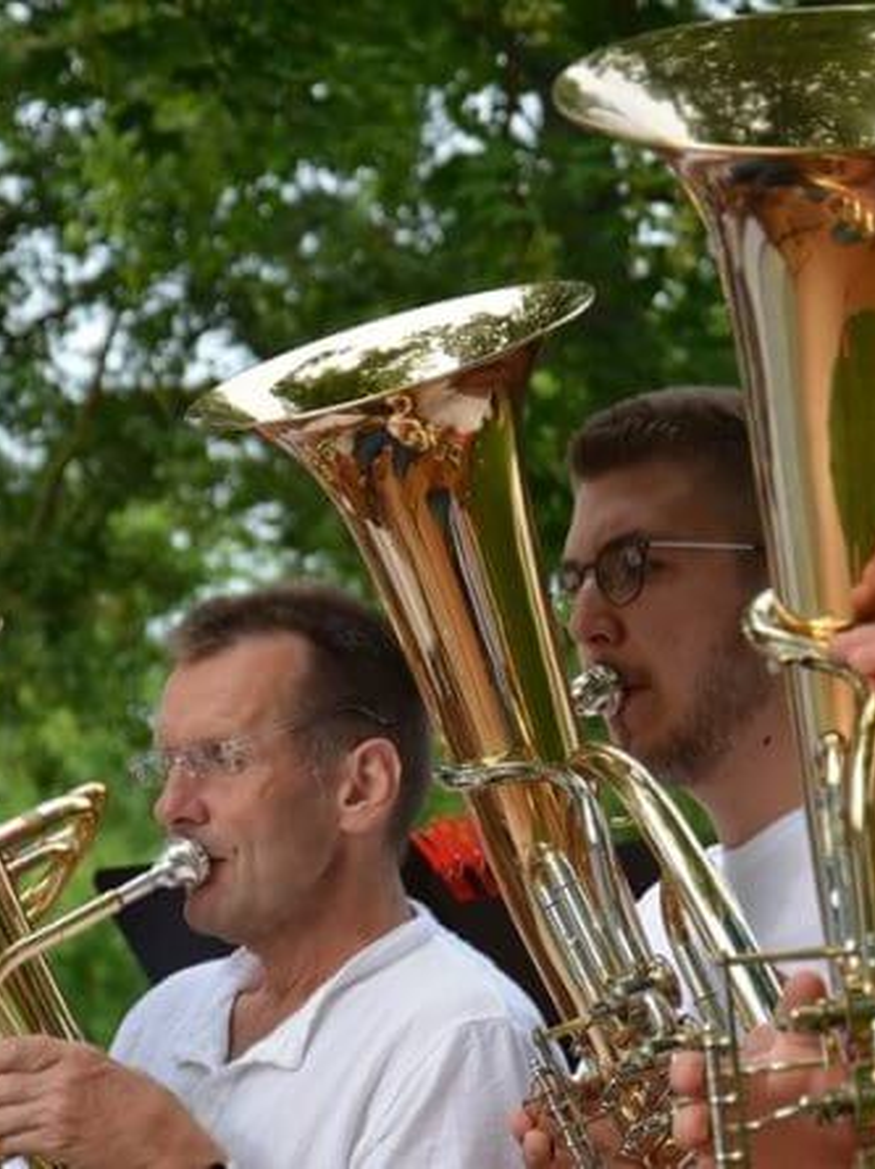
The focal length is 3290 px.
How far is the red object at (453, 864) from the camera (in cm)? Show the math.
Edge pixels: (438, 816), (466, 903)
True span ≈ 13.3 cm
Apparent span = √((466 - 438)² + (903 - 816)²) = 91 px
Distance from the camera = focal length · true span / apparent span = 3290 · 13.3 / 91 = 480.8 cm
